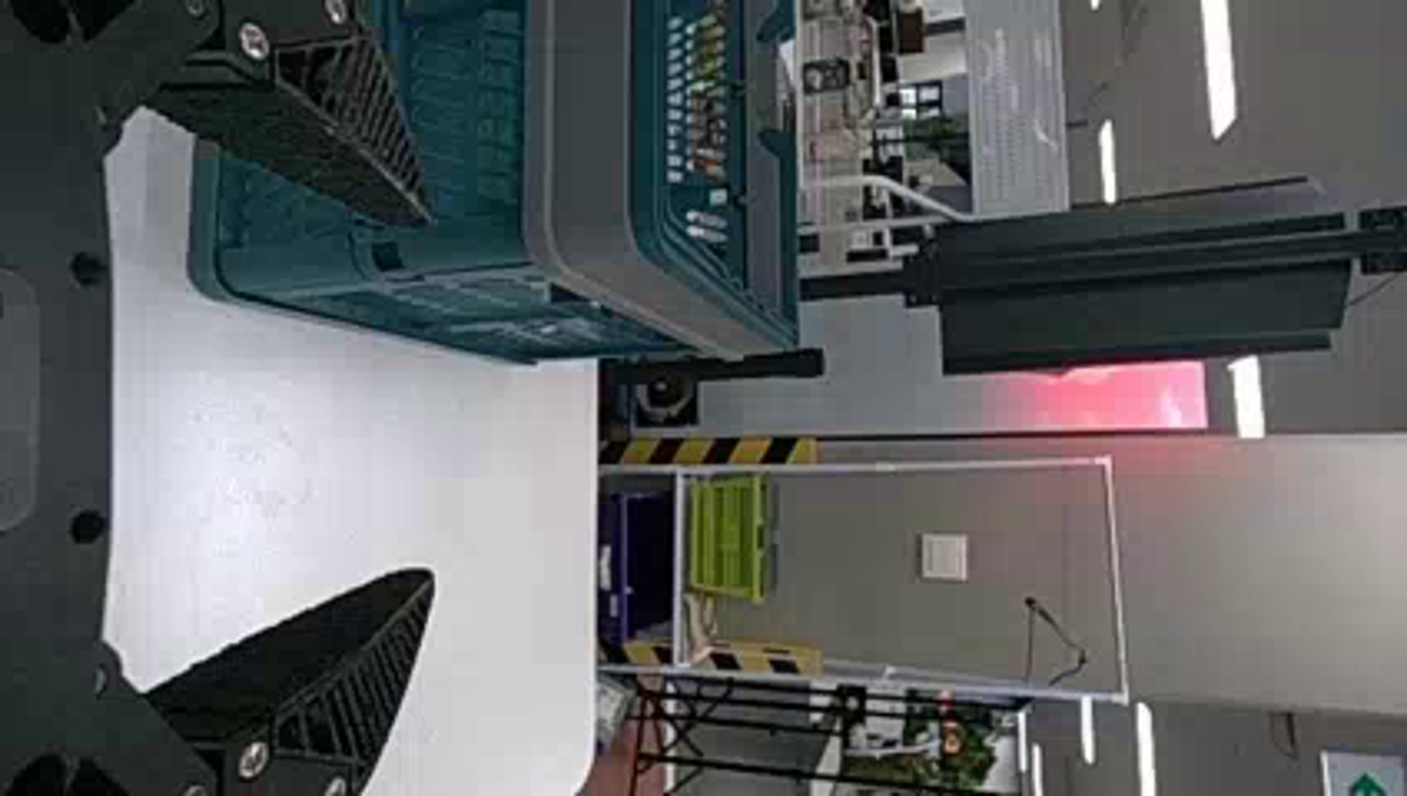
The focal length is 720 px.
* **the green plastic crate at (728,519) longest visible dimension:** 12.3 inches.
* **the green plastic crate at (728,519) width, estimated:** 8.2 inches.
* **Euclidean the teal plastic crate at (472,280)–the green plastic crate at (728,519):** 64.7 inches.
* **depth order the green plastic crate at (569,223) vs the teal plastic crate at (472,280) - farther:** The teal plastic crate.
